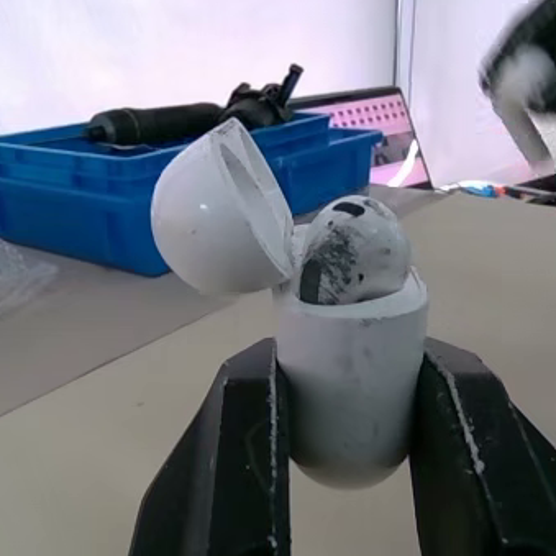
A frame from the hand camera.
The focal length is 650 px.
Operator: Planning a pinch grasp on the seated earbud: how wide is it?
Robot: 13 millimeters
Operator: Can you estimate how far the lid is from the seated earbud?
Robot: 16 millimeters
